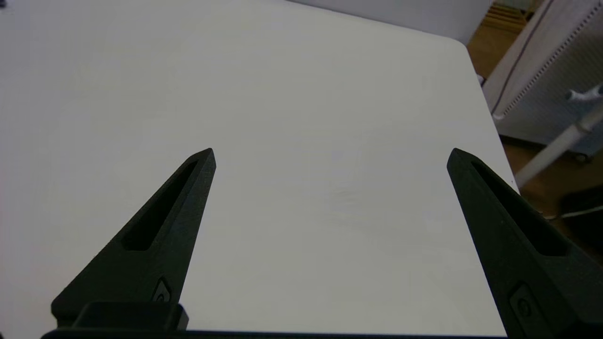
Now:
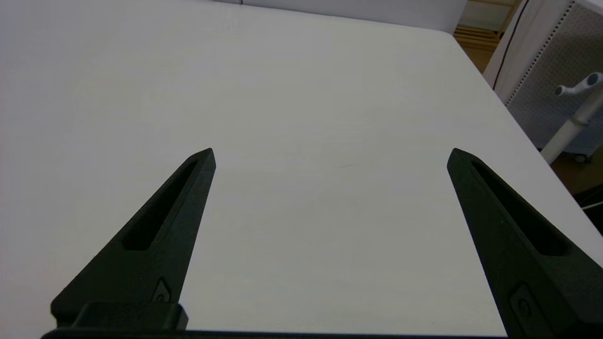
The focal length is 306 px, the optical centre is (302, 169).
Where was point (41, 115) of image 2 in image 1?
[78, 118]
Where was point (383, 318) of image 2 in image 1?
[350, 325]
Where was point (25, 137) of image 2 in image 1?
[67, 141]
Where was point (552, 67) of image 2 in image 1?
[569, 67]
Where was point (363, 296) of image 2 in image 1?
[338, 306]
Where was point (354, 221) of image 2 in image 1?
[339, 241]
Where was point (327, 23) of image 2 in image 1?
[342, 21]
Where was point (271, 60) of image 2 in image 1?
[283, 65]
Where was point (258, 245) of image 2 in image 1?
[259, 257]
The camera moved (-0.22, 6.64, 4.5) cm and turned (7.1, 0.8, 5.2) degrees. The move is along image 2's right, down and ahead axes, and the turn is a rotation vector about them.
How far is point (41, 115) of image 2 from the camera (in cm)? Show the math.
Same point in image 1: (78, 118)
Lens distortion: small
With the camera's turn undone = (78, 118) rotated by (-7.1, -0.8, -5.2) degrees = (71, 177)
Disparity in y = 177 − 115 = 62 px
Pixels from centre = 177 − 169 = 8 px
Depth = (focal length × move down − pixels from centre × move ahead) ÷ disparity = (306 × 6.64 − 8 × 4.5) ÷ 62 = (2031.84 − 36) ÷ 62 = 1995.84 ÷ 62 = 32.2 cm
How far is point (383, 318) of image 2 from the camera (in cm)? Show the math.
Same point in image 1: (350, 325)
Lens distortion: small
With the camera's turn undone = (350, 325) rotated by (-7.1, -0.8, -5.2) degrees = (366, 370)
Disparity in y = 370 − 318 = 52 px
Pixels from centre = 370 − 169 = 201 px
Depth = (focal length × move down − pixels from centre × move ahead) ÷ disparity = (306 × 6.64 − 201 × 4.5) ÷ 52 = (2031.84 − 904.5) ÷ 52 = 1127.34 ÷ 52 = 21.7 cm
